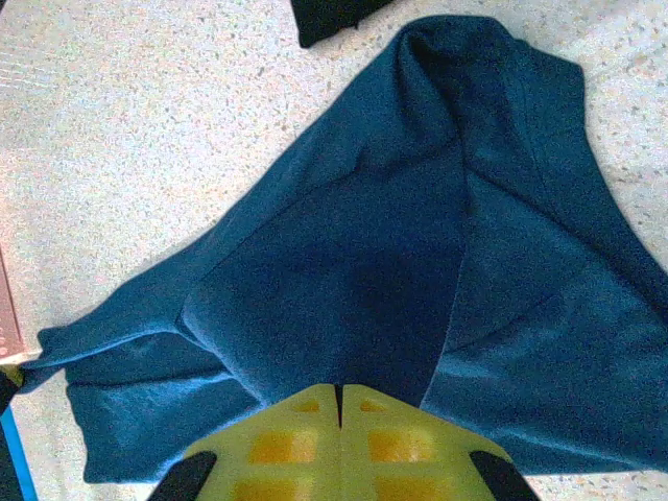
Quick one: depth of pixel (172, 237) (mm)? A rough figure will do.
=> 362 mm.
Range to pixel (47, 315) (mm)? A rough figure will do.
=> 534 mm.
Tell me the distance between pixel (172, 237) and pixel (88, 483). (in mm) A rough figure will do.
=> 415 mm.
Give me the difference in range between pixel (39, 438) and pixel (156, 458), the first being farther. (in mm) A rough figure will do.
=> 195 mm.
